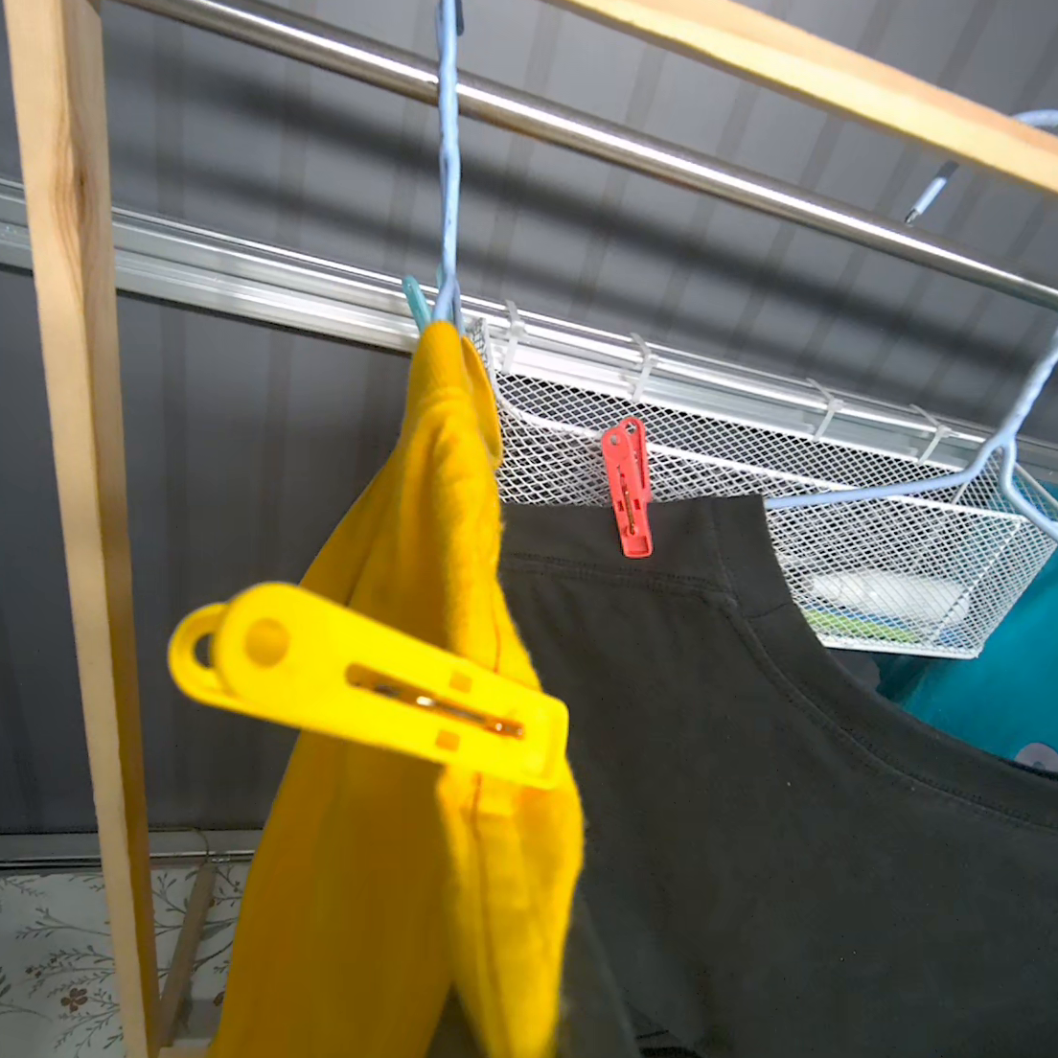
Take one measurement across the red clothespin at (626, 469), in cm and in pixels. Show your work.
True span ≈ 5.5 cm
Edges: (620, 421), (637, 558)
Span in the image = √((637 − 620)² + (558 − 421)²) = 138 px
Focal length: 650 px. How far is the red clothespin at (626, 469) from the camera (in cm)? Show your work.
Depth = focal length × true span ÷ span in the image = 650 × 5.5 ÷ 138 = 25.9 cm
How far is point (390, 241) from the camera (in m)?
0.347
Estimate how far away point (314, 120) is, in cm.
31.2
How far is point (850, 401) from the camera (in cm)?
44.5
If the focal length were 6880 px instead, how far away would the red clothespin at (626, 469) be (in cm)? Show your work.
Depth = focal length × true span ÷ span in the image = 6880 × 5.5 ÷ 138 = 274.2 cm
